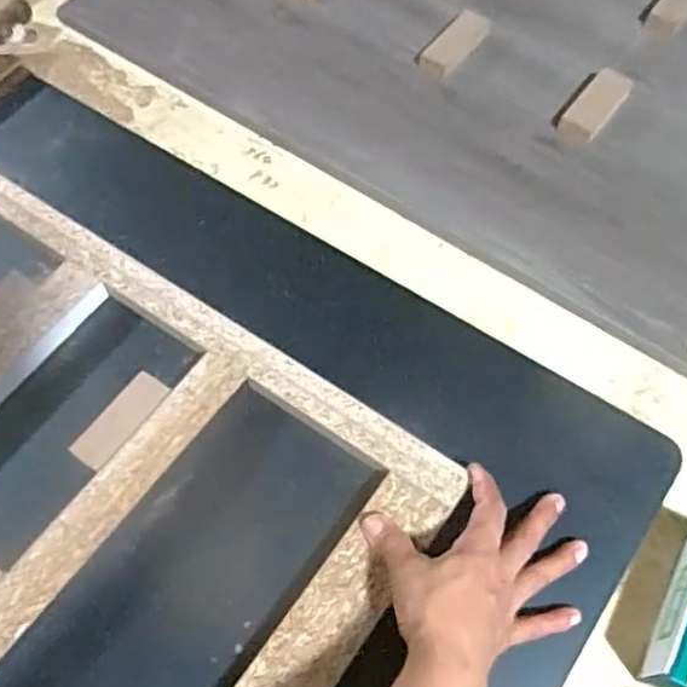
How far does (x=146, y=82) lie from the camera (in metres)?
0.72

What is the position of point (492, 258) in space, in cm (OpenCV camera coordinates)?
(12.7, -6.8, 60.3)

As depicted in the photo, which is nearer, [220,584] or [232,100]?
[220,584]

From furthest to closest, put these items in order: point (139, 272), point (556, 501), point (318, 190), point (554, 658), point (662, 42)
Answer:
point (662, 42), point (318, 190), point (139, 272), point (556, 501), point (554, 658)

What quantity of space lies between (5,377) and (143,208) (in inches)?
7.83

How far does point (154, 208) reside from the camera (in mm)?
617

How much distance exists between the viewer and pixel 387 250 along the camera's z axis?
2.023ft

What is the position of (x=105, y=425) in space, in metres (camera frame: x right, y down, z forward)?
(-0.175, 0.063, 0.491)

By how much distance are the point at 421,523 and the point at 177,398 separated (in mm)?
197

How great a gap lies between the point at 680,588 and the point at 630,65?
50.6cm

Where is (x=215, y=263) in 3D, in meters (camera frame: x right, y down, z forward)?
(-0.112, -0.065, 0.604)

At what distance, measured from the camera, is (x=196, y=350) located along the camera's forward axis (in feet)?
1.75

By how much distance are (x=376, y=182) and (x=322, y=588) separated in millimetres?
369

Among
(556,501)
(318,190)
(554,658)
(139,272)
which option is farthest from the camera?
(318,190)

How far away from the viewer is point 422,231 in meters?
0.62

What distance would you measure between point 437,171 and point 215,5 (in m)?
0.32

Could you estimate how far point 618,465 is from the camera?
489 mm

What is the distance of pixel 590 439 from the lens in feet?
1.63

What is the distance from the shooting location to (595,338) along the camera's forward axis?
567 millimetres

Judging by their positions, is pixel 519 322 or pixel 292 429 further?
pixel 519 322

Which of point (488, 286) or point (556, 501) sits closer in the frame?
point (556, 501)

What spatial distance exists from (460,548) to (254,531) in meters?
0.15

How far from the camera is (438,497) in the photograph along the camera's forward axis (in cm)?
45.8
